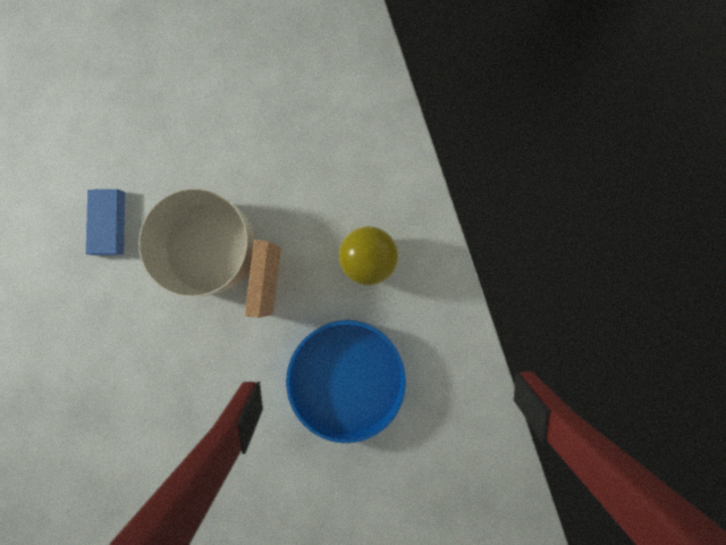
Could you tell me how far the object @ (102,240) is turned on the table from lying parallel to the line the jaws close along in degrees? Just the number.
89
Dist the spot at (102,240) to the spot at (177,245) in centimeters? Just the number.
7.3
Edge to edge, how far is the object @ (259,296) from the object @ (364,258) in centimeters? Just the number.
6.3
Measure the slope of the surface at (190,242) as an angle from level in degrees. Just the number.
0
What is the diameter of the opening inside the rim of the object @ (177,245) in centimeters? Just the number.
9.9
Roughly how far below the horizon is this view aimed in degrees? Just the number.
87
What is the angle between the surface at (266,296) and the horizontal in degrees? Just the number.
88
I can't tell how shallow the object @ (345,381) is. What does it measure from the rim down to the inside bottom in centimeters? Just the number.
1.8
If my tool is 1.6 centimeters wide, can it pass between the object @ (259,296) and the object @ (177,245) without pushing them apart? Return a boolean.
false
